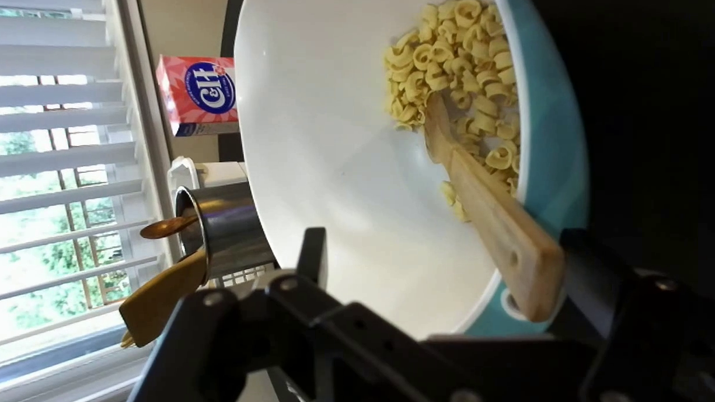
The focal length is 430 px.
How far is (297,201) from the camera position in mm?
422

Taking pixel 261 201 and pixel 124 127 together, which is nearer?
pixel 261 201

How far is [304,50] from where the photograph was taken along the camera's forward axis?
380mm

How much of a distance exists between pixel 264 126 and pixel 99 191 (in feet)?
2.718

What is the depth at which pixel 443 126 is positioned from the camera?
316mm

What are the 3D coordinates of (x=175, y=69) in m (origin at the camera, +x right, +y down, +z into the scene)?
(-0.233, -0.170, 0.557)

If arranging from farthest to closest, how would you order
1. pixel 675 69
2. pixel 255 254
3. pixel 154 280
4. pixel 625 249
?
pixel 255 254
pixel 154 280
pixel 625 249
pixel 675 69

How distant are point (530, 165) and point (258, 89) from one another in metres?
0.293

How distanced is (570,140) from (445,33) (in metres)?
0.218

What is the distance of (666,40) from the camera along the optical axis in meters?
0.251

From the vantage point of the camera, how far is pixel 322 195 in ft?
1.398

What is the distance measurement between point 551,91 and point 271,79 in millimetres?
282

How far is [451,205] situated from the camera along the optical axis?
1.268 feet

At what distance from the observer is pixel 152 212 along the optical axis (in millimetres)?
1001

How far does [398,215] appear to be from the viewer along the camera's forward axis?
0.413m

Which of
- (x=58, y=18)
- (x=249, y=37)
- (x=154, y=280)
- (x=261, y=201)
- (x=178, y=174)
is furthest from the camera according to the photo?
(x=58, y=18)

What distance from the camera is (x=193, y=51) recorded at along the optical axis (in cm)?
102.5

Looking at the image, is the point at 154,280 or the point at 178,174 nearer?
the point at 154,280

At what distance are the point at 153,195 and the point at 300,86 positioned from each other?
2.278ft

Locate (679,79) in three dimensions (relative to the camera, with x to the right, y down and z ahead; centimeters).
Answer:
(18.9, -7.2, 24.9)

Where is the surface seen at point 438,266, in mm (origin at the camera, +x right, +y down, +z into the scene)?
(69, 56, 362)

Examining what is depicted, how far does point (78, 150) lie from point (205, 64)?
2.155 feet

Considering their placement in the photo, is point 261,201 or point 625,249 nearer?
point 625,249
